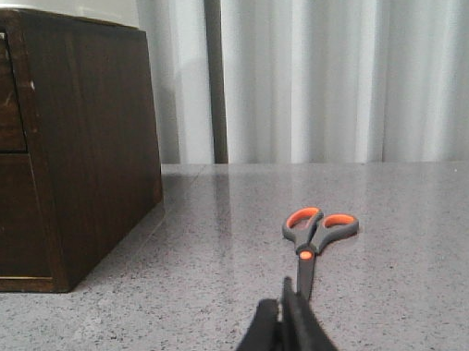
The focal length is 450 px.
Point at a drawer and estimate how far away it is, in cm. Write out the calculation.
Position in the image: (3, 126)
Edges: (4, 34), (4, 151)
Apparent size = 151 - 34 = 117 px
Actual size ≈ 7.9 cm
Depth = focal length * actual size / apparent size = 450 * 7.9 / 117 = 30.4 cm
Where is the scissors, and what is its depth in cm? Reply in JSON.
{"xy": [311, 231], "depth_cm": 46.4}
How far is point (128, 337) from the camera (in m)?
0.309
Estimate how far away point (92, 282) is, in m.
0.383
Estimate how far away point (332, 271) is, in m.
0.397
